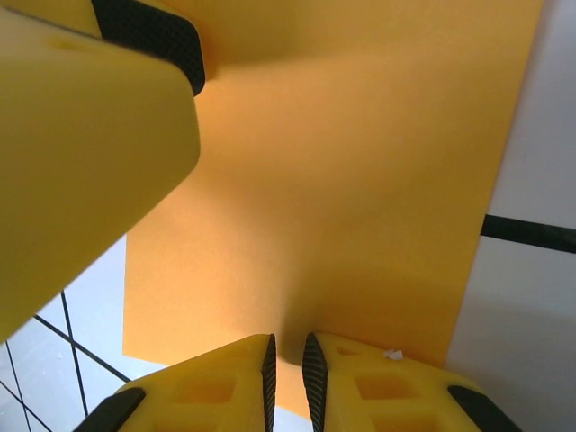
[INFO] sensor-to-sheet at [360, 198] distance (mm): 75
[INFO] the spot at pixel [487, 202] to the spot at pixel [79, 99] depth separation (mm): 24
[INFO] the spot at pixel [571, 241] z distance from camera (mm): 57
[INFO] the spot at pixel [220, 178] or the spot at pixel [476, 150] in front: spot at pixel [476, 150]
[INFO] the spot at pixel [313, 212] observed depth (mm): 82
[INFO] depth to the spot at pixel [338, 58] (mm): 70
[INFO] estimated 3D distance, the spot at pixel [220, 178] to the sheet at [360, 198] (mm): 39
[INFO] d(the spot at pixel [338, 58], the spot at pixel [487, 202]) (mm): 39
